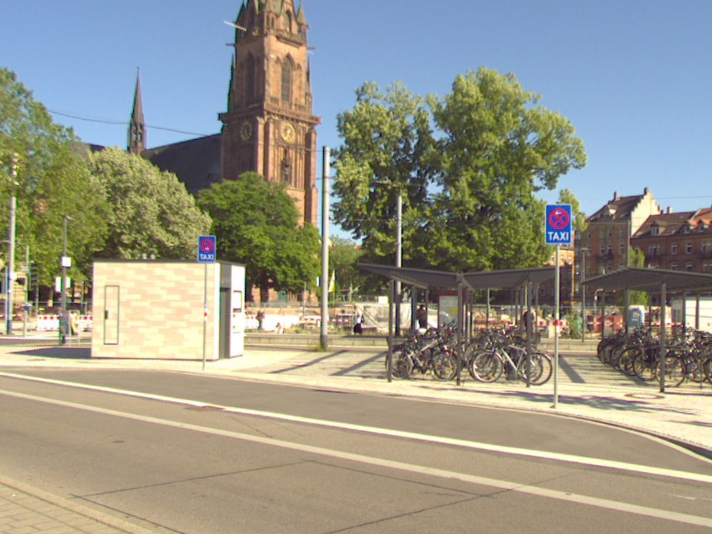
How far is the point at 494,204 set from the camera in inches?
2238

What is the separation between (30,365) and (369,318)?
28.6 meters

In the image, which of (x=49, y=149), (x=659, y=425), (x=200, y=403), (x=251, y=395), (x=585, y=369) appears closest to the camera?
(x=659, y=425)

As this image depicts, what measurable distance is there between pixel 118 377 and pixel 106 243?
66.0m

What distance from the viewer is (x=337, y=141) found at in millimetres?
62154

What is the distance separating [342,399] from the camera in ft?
43.9

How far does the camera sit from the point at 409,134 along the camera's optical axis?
67.5m

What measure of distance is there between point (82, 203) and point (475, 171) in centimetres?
3345

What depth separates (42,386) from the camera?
52.6ft

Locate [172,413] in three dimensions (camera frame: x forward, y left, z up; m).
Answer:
(11.84, 2.76, -2.15)

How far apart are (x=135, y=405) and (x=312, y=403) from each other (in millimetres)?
2912

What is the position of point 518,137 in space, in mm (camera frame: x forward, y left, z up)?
(62170, -13273, 10277)

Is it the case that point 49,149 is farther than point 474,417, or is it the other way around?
point 49,149

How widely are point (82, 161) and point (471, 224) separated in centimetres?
3890

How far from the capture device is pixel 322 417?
1149cm

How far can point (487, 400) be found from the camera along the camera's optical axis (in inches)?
523

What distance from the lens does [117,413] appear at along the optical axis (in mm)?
11874

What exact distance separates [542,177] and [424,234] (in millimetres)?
10373

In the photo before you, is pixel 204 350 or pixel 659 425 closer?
pixel 659 425

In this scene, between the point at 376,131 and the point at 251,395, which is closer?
the point at 251,395

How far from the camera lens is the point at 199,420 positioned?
36.3 ft

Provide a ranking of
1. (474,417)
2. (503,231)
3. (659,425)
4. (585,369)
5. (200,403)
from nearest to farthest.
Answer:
(659,425), (474,417), (200,403), (585,369), (503,231)

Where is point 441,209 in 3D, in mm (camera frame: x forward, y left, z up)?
(57810, -6511, 4151)
